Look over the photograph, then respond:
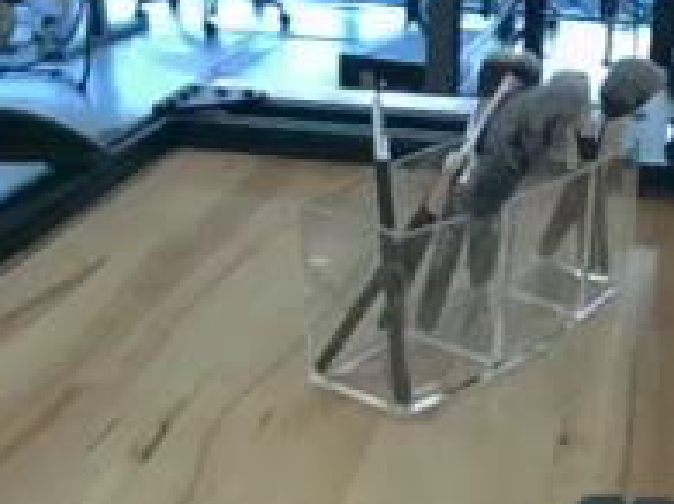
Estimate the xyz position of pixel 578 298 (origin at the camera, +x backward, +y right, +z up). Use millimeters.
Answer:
(-532, 117, -22)

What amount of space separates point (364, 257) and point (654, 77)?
154mm

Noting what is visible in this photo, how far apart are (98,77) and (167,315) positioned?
3.86 m

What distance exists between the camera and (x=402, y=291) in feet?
1.48

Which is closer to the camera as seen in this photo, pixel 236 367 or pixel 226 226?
pixel 236 367

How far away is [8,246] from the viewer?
623 mm

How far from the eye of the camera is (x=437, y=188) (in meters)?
0.47

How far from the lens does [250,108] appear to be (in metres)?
0.83

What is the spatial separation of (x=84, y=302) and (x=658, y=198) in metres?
0.35

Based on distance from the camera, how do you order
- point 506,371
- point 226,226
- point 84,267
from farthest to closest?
point 226,226, point 84,267, point 506,371

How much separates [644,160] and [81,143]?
0.34 m

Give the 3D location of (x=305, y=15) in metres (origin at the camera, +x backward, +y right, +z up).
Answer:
(-4.545, -0.099, 0.912)

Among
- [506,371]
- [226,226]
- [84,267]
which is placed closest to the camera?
[506,371]

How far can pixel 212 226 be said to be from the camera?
0.66 metres

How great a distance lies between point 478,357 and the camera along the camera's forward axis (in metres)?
0.49

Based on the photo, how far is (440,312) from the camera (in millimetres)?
469

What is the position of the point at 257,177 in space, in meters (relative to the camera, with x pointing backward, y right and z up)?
(-0.744, -0.047, 0.046)

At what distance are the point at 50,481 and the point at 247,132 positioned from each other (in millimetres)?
409

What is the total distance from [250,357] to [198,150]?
0.32 metres

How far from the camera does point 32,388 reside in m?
0.48

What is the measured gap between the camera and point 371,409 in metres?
0.46

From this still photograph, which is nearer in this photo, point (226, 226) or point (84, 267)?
point (84, 267)
